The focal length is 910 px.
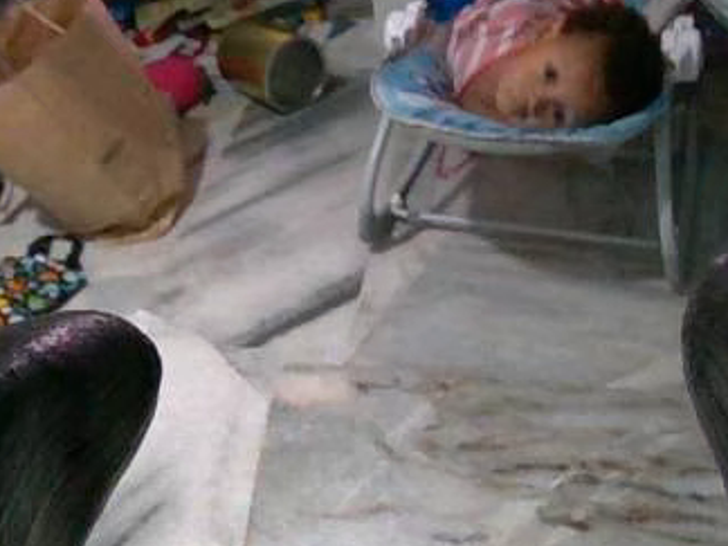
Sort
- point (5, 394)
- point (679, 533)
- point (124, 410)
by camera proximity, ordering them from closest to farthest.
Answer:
1. point (5, 394)
2. point (124, 410)
3. point (679, 533)

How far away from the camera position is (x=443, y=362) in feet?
3.83

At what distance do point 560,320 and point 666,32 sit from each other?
15.74 inches

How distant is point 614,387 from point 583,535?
223 mm

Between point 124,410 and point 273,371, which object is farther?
point 273,371

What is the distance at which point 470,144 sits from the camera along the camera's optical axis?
1.04 meters

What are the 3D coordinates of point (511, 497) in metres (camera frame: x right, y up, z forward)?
(0.161, -0.248, 0.999)

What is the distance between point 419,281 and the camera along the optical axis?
1.29 m

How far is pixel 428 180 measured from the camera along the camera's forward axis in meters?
1.49

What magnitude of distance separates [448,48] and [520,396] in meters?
0.47

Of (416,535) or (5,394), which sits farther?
(416,535)

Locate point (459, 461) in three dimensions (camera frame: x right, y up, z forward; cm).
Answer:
(10.8, -21.7, 104.0)

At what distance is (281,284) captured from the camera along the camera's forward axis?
131.0cm

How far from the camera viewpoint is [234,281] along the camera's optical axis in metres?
1.32

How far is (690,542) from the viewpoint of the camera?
946 mm

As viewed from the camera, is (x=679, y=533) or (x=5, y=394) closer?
(x=5, y=394)

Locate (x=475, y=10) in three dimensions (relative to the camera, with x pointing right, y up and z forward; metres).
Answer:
(0.144, 0.343, 1.205)

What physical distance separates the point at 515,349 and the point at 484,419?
12.8cm

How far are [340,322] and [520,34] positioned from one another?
437mm

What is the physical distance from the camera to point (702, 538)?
0.95 metres

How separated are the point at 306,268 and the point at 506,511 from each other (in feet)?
1.64

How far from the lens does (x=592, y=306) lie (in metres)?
1.24

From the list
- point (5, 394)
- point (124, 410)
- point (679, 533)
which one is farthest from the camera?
point (679, 533)
